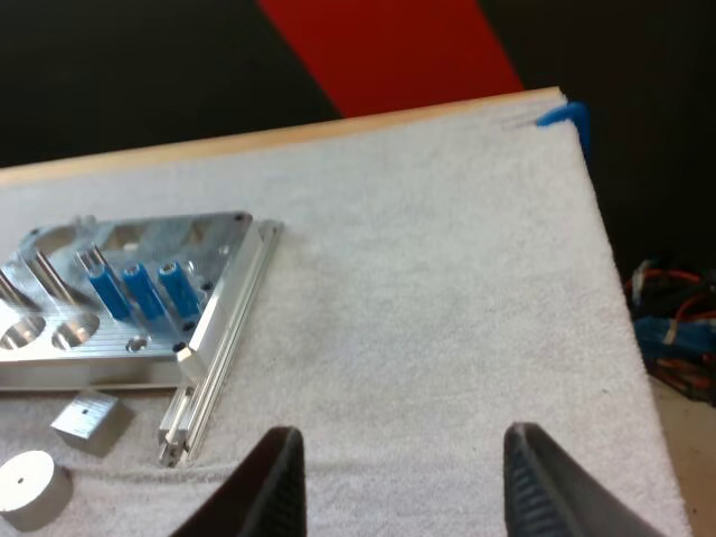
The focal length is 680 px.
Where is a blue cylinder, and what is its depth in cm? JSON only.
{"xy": [172, 276], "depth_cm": 52.5}
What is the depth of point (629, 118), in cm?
116.0
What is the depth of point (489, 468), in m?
0.458
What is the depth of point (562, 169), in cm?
68.8
